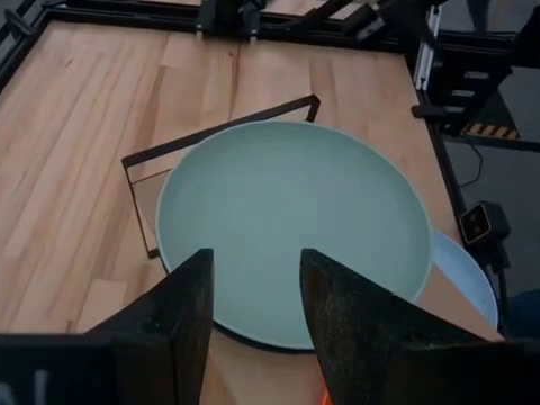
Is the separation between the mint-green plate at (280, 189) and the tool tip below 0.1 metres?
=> No
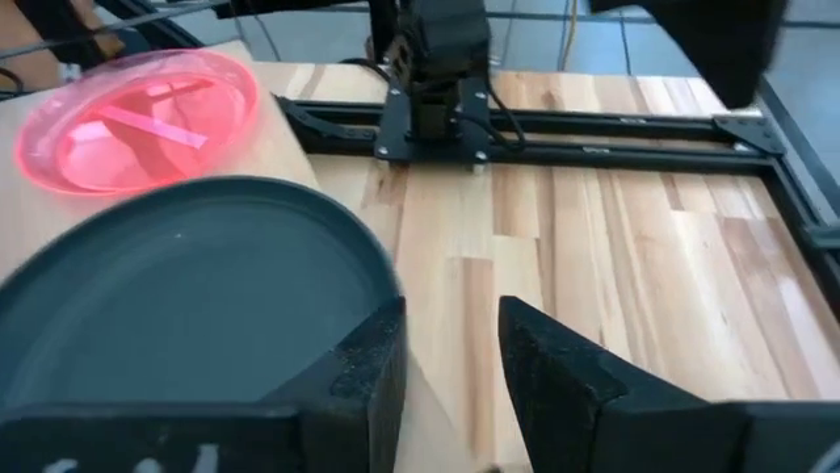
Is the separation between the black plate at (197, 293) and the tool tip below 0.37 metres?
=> Yes
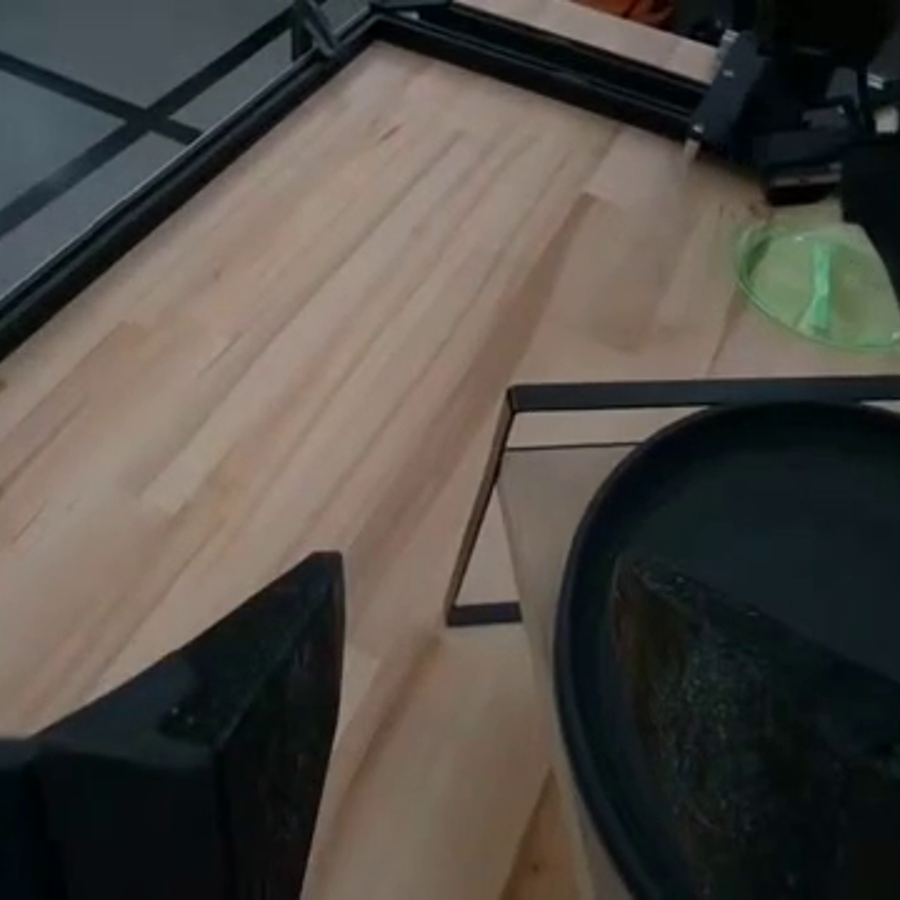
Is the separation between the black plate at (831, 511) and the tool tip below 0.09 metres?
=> No
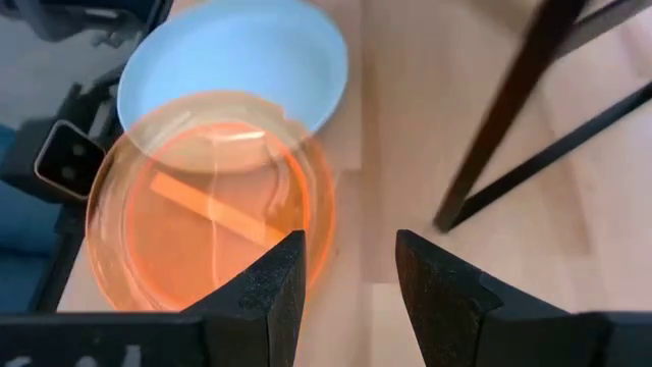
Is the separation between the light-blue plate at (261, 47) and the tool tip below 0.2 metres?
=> No
